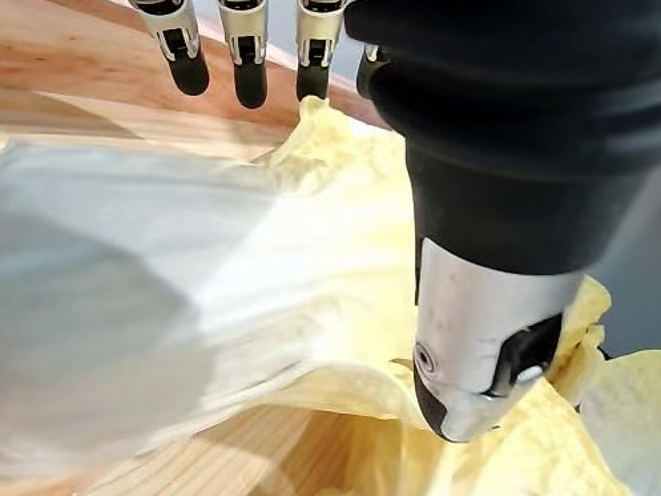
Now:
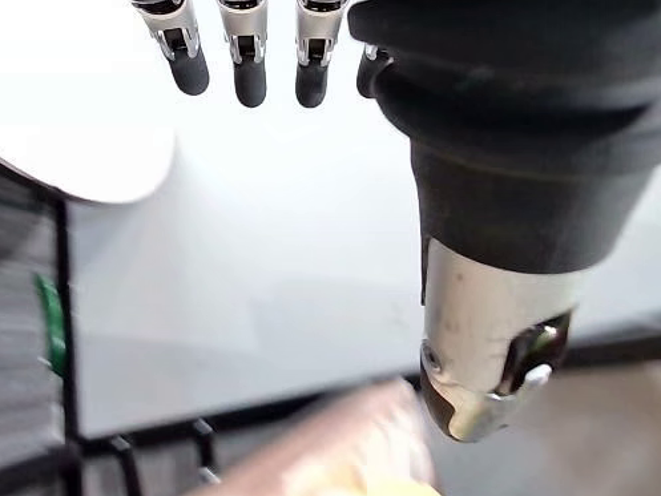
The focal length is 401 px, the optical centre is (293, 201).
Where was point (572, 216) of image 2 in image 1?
on the gripper
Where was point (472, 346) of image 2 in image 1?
on the gripper
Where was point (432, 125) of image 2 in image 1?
on the gripper
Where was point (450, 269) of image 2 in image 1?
on the gripper
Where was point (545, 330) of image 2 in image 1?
on the gripper
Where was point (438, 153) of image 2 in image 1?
on the gripper
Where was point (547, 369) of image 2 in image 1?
on the gripper
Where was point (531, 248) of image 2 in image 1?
on the gripper
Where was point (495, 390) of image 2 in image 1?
on the gripper
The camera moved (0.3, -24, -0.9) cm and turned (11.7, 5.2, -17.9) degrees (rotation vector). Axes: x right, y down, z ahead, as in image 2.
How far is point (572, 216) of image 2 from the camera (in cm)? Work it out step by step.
In image 1: it moves with the camera, so can't triangulate
Depth ≈ 6.6 cm
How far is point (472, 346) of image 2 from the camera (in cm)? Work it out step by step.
In image 1: it moves with the camera, so can't triangulate
Depth ≈ 9.3 cm
